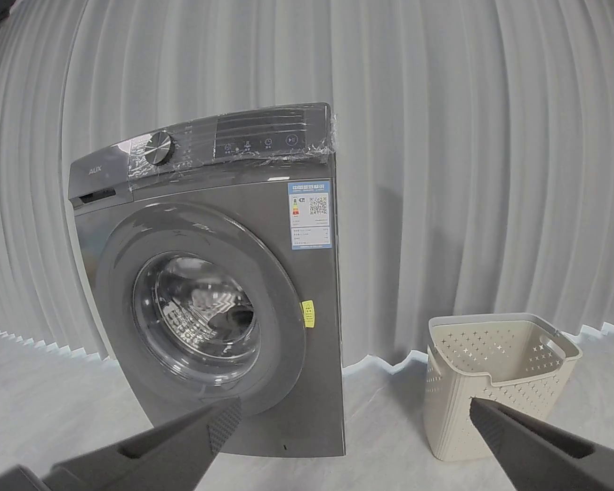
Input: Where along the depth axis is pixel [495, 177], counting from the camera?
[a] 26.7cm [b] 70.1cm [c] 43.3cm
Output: b
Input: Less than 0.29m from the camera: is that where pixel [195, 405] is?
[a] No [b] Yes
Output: a
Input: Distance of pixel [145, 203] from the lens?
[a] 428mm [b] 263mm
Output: a
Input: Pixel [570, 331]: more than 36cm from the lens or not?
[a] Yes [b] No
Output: a
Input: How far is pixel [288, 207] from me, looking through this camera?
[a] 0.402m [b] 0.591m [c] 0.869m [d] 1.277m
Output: a
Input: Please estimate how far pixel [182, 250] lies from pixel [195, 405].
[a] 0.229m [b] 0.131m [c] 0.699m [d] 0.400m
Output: d
